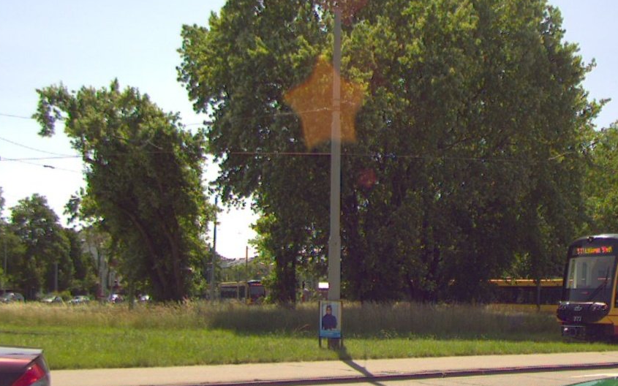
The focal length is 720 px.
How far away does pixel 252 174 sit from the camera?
103 ft

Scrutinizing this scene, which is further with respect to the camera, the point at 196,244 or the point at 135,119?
the point at 196,244

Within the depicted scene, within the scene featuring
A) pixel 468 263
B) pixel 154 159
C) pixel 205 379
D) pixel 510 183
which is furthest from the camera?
pixel 468 263

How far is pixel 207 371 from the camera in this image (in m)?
13.1

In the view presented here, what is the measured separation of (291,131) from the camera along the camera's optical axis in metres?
34.3

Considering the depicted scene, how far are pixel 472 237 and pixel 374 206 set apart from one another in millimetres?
6415

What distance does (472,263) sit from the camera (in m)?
40.8

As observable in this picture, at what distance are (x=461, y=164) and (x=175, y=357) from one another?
849 inches

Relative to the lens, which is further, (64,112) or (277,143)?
(64,112)

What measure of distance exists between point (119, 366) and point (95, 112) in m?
29.2

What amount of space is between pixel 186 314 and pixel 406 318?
758cm

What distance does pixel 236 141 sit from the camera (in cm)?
3430

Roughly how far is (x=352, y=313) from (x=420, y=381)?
40.6 ft

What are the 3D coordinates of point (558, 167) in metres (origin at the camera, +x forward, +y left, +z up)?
(40.41, -14.23, 1.49)

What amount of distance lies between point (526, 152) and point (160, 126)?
19.0 meters

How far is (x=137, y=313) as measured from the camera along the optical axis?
2576cm

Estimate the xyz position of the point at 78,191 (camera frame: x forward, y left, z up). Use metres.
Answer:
(47.72, 14.51, -0.04)

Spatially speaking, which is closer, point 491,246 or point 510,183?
point 510,183

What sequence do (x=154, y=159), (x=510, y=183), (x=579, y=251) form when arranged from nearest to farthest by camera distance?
(x=579, y=251) < (x=510, y=183) < (x=154, y=159)

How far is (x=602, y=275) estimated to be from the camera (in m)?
21.2

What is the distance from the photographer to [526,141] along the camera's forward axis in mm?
39520

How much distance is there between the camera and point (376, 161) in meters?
37.9

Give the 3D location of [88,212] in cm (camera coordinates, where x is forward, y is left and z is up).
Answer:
(4680, 1369, -126)
